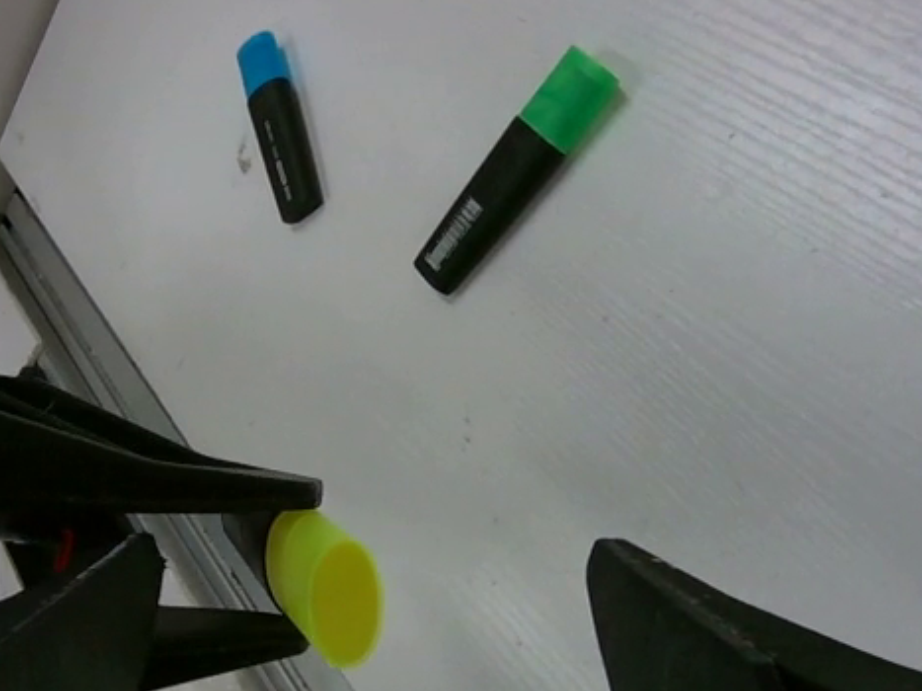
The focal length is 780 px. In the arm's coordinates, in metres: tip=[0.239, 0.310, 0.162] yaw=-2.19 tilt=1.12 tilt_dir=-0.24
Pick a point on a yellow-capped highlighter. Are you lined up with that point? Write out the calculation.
Yellow-capped highlighter: at (328, 589)
Going straight down, the gripper lands at: (370, 551)
Error right in the picture ≈ -0.006 m
Error up in the picture ≈ -0.007 m
Picture right, in the arm's axes = (cos(yaw), sin(yaw)) = (cos(-2.19), sin(-2.19)) = (-0.580, -0.814)
Picture up, in the arm's axes = (-sin(yaw), cos(yaw)) = (0.814, -0.580)
Move = error right × picture right + error up × picture up = -0.006 × (-0.580, -0.814) + (-0.007) × (0.814, -0.580) = (-0.002, 0.009) m
Target = tip + move = (0.239, 0.310) + (-0.002, 0.009) = (0.237, 0.319) m
Distance to move = √((-0.002)² + 0.009²) = 0.009 m
Lined up (within 0.02 m)? 0.009 < 0.02, so yes
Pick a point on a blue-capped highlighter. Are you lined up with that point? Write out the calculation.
Blue-capped highlighter: at (279, 127)
Going straight down, the gripper lands at: (370, 551)
Error right in the picture ≈ -0.170 m
Error up in the picture ≈ 0.211 m
Picture right, in the arm's axes = (cos(yaw), sin(yaw)) = (cos(-2.19), sin(-2.19)) = (-0.580, -0.814)
Picture up, in the arm's axes = (-sin(yaw), cos(yaw)) = (0.814, -0.580)
Move = error right × picture right + error up × picture up = -0.170 × (-0.580, -0.814) + 0.211 × (0.814, -0.580) = (0.270, 0.016) m
Target = tip + move = (0.239, 0.310) + (0.270, 0.016) = (0.509, 0.326) m
Distance to move = √(0.270² + 0.016²) = 0.270 m
Lined up (within 0.02 m)? 0.270 ≥ 0.02, so no
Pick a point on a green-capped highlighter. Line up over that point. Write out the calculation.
Green-capped highlighter: at (516, 170)
Going straight down, the gripper lands at: (370, 551)
Error right in the picture ≈ -0.040 m (as if seen from straight overhead; perspective puts the point's pixel right of the landing spot)
Error up in the picture ≈ 0.147 m
Picture right, in the arm's axes = (cos(yaw), sin(yaw)) = (cos(-2.19), sin(-2.19)) = (-0.580, -0.814)
Picture up, in the arm's axes = (-sin(yaw), cos(yaw)) = (0.814, -0.580)
Move = error right × picture right + error up × picture up = -0.040 × (-0.580, -0.814) + 0.147 × (0.814, -0.580) = (0.143, -0.053) m
Target = tip + move = (0.239, 0.310) + (0.143, -0.053) = (0.382, 0.257) m
Distance to move = √(0.143² + (-0.053)²) = 0.153 m
Lined up to begin with (within 0.02 m)? 0.153 ≥ 0.02, so no
